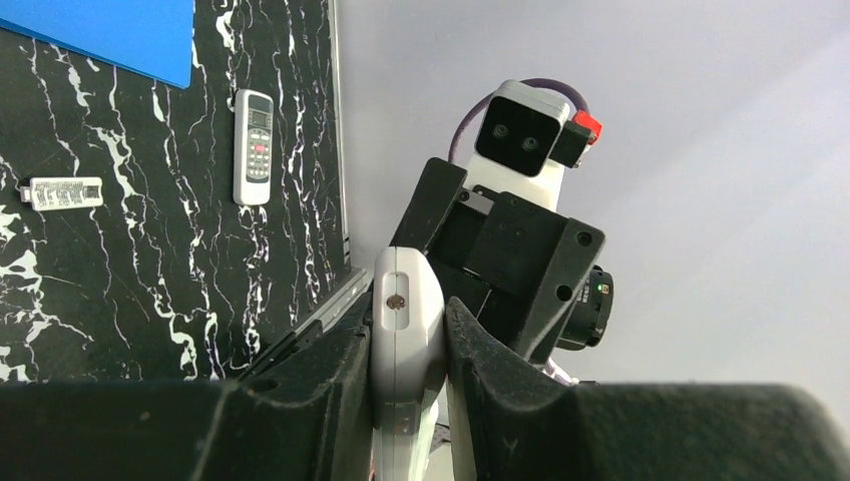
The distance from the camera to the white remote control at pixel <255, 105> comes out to 50.7 cm.
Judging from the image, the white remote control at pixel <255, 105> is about 13.3 cm long.
